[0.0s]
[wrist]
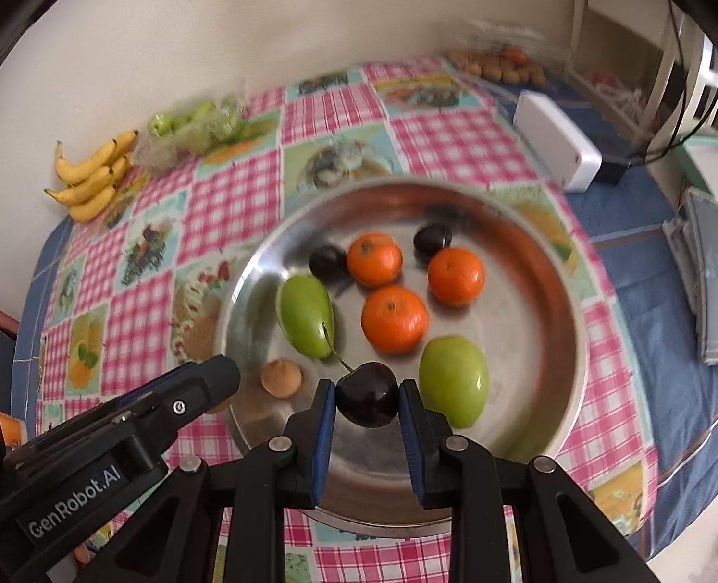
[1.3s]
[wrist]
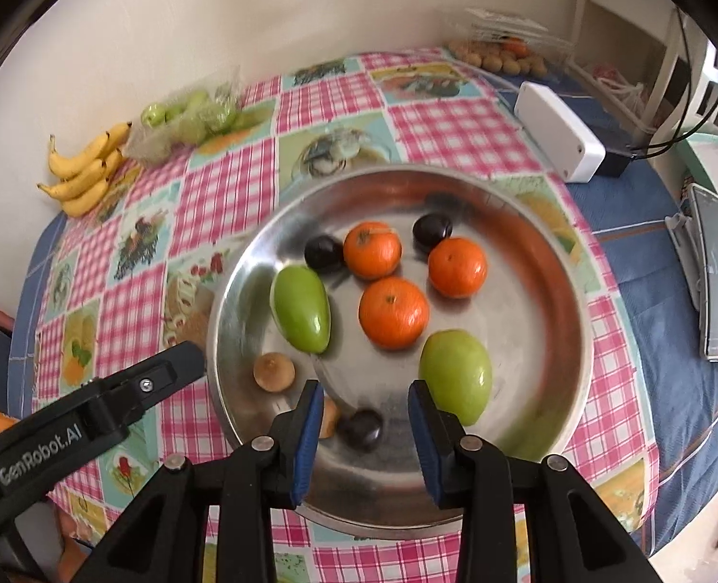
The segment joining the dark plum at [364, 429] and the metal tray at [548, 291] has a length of 0.14 m.
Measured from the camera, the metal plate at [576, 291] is 0.14 m away.
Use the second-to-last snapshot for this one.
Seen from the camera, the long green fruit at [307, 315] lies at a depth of 0.17 m.
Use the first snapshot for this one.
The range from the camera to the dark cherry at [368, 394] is 0.11 m.
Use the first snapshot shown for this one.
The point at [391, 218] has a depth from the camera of 0.22 m.
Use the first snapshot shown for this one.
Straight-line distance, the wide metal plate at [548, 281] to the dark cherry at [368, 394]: 0.13 m.
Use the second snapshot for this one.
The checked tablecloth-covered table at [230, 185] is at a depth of 0.26 m.
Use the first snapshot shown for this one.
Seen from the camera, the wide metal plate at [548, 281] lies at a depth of 0.16 m.
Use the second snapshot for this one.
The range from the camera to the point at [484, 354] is 0.14 m.
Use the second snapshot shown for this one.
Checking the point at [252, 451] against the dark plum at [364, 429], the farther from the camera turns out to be the dark plum at [364, 429].
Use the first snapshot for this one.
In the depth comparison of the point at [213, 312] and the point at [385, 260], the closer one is the point at [385, 260].
